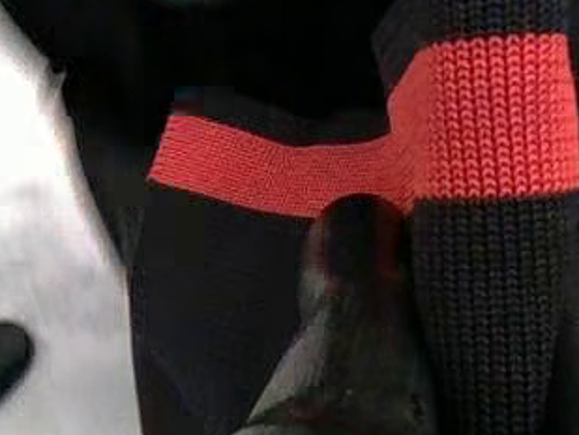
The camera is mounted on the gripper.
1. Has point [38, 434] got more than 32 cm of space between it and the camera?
Yes.
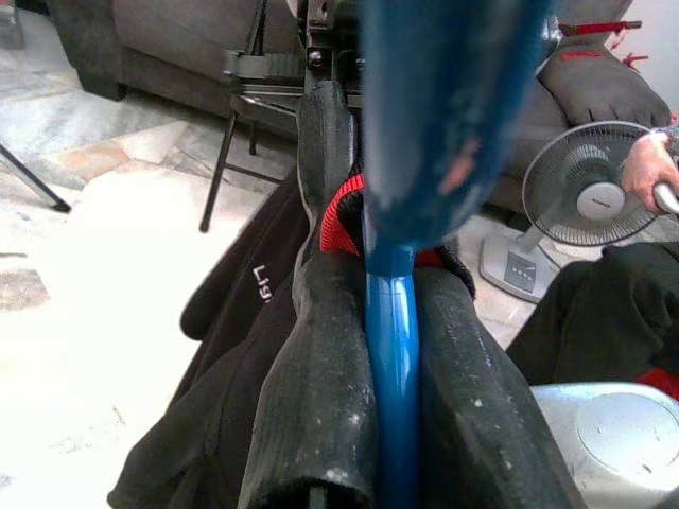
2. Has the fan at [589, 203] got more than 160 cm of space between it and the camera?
No.
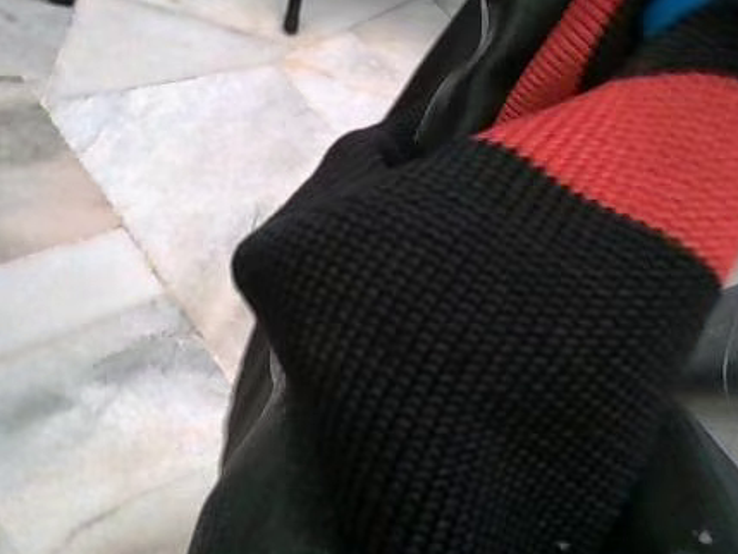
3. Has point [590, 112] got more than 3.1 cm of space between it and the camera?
Yes.
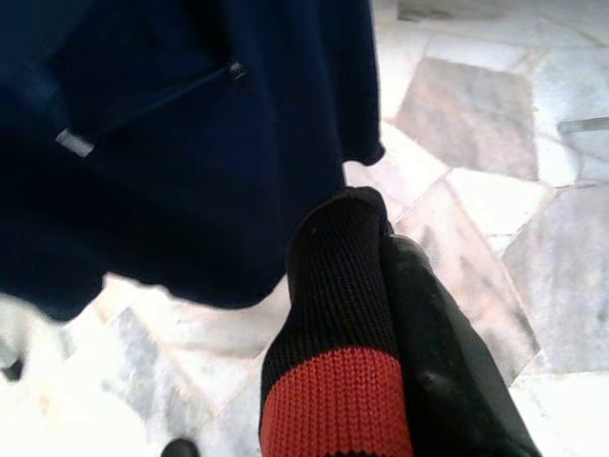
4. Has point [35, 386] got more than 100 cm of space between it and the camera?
No.
